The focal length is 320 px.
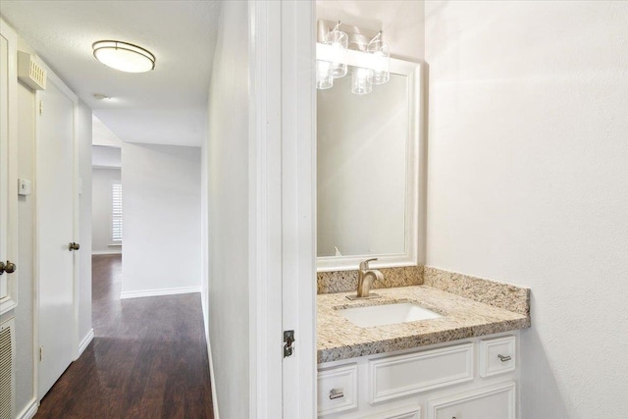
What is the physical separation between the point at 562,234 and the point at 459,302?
503 millimetres

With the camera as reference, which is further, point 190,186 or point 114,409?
point 190,186

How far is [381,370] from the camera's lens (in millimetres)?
1022

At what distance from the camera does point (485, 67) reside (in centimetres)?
143

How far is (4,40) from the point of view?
1.68m

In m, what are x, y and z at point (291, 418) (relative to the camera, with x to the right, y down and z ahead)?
(-0.05, 0.45, 0.69)

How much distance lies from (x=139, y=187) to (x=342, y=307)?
4.46 metres

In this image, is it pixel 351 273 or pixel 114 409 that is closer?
pixel 351 273

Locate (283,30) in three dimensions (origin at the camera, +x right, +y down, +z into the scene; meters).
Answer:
(-0.06, -0.37, 0.66)

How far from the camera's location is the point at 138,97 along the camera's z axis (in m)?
2.94

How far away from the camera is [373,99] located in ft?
5.73

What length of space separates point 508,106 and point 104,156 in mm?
7961

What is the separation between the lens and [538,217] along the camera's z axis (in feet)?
3.96

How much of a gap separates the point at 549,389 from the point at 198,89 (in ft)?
9.69

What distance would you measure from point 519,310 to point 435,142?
891 mm

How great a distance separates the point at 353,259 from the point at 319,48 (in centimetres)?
105

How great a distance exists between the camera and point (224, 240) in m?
1.51

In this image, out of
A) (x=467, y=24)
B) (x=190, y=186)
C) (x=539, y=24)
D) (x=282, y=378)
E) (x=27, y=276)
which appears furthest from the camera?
(x=190, y=186)

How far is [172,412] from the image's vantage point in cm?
207

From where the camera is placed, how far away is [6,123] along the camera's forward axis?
66.1 inches

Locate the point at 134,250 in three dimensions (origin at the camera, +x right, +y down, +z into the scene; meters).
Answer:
(-2.67, 0.61, 4.79)

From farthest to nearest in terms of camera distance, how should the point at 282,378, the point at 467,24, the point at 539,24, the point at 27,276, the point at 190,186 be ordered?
1. the point at 190,186
2. the point at 27,276
3. the point at 467,24
4. the point at 539,24
5. the point at 282,378

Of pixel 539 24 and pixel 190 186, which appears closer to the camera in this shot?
pixel 539 24
